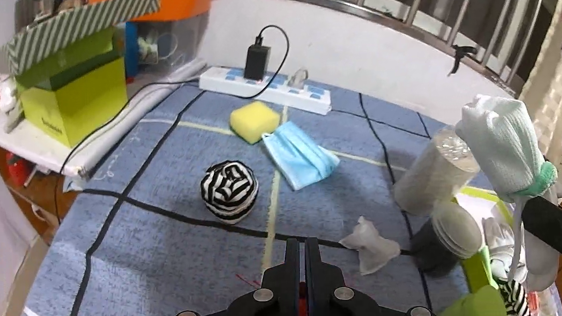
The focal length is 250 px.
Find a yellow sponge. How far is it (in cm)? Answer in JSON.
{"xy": [251, 120], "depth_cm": 31.6}
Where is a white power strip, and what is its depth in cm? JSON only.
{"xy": [227, 80], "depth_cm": 42.0}
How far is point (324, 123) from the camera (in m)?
0.409
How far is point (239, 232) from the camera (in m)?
0.229
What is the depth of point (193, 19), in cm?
47.9
